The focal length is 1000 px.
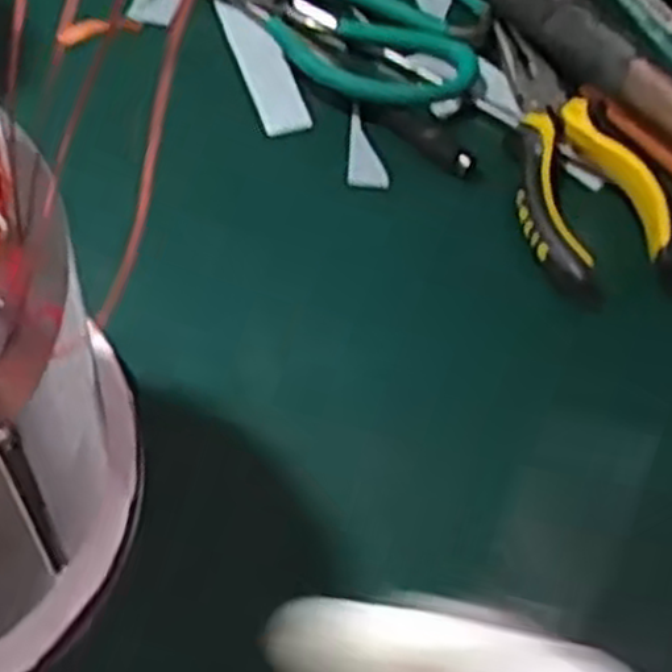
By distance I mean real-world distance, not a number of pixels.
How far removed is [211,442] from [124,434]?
4.5cm

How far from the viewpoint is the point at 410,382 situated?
40.3cm

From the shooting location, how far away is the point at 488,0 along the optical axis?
1.676ft

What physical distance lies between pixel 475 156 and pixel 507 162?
0.015 meters

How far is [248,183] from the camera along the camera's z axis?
0.451 m

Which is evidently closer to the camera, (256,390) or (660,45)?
(256,390)

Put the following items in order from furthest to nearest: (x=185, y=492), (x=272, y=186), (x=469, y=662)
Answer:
(x=272, y=186) > (x=185, y=492) > (x=469, y=662)

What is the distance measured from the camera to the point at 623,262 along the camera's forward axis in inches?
18.00

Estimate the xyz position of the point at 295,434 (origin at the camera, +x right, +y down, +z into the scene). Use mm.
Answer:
(-16, 39, 399)

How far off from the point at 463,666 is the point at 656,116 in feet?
1.154

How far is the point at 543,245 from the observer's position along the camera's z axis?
0.433 m

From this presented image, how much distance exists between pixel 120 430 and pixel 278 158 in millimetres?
159

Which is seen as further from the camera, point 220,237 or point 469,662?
point 220,237

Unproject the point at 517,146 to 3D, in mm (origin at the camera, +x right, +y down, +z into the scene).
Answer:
(79, -82, 459)

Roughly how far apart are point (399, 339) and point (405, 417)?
35 millimetres

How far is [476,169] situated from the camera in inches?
18.12

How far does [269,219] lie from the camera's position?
1.451 ft

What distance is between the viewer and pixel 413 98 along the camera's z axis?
48.0 centimetres

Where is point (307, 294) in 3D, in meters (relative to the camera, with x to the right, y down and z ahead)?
(-0.012, -0.017, 0.426)

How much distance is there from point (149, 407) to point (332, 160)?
0.146 meters

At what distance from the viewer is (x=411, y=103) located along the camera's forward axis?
1.576 feet

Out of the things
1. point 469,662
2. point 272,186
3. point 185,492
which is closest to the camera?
point 469,662
